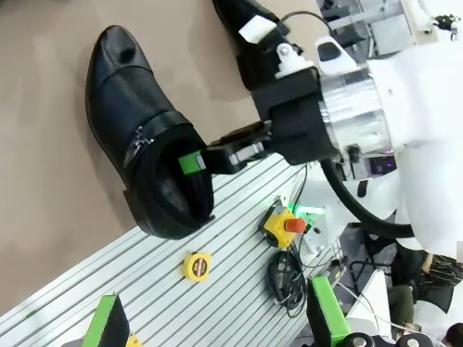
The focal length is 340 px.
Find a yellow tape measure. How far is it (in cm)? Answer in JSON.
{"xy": [198, 264], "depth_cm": 69.0}
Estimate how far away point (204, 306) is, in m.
0.73
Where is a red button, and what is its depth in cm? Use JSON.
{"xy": [289, 224], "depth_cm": 80.2}
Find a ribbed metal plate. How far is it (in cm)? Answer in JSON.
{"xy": [219, 240], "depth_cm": 75.5}
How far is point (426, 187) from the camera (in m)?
0.28
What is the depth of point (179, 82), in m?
0.52
